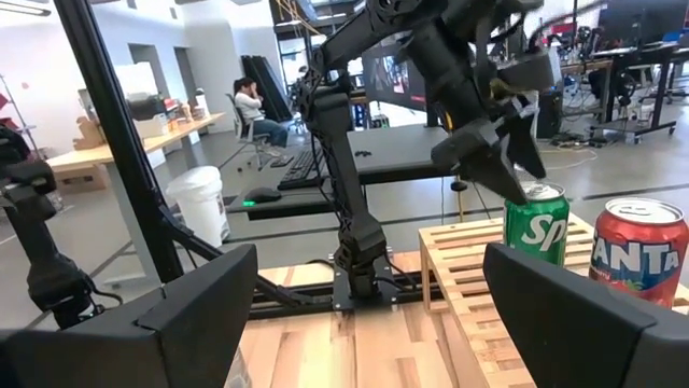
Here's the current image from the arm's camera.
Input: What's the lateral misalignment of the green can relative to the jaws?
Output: 19.9 centimeters to the right
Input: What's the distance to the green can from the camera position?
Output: 37.5 centimeters
